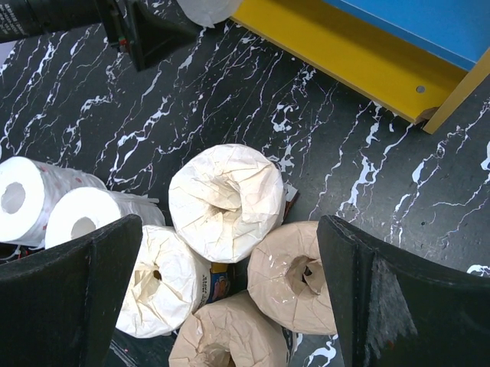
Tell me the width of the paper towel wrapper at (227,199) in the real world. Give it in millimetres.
111 mm
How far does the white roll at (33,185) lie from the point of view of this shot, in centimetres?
36.8 cm
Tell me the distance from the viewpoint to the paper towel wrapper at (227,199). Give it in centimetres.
30.7 cm
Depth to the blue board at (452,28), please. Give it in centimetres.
23.8 cm
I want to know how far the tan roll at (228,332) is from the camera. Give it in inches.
10.6 in
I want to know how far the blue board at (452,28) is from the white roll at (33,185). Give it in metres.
0.463 m
